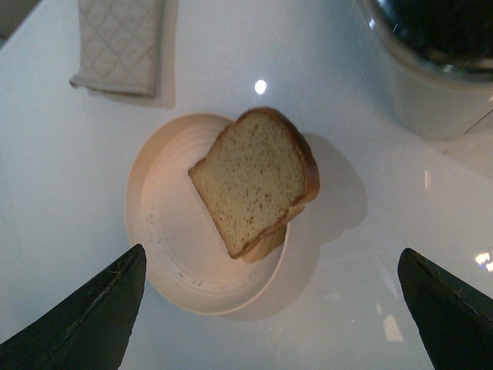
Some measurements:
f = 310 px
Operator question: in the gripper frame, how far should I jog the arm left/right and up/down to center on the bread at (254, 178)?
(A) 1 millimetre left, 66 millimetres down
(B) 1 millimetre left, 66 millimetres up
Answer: A
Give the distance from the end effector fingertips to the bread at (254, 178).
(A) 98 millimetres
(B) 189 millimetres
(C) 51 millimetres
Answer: B
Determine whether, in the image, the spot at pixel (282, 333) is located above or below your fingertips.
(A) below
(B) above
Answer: A
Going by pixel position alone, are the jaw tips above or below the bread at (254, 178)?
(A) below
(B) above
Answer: A
